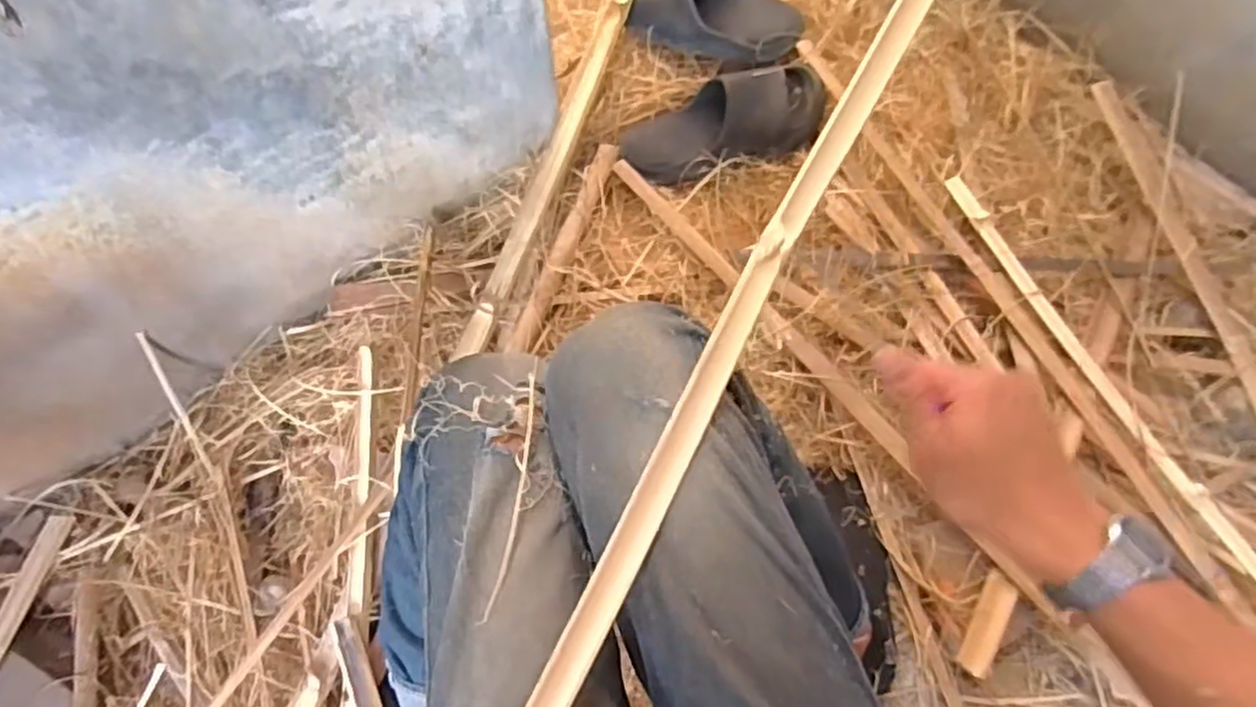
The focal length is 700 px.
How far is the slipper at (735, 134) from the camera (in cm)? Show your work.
Opposite edges: (618, 153), (827, 96)
Actual span parallel to the image plane ~ 29.2 cm
Apparent span = sqrt((827 - 618)**2 + (153 - 96)**2) = 217 px
Depth = focal length * actual span / apparent span = 700 * 29.2 / 217 = 94.2 cm
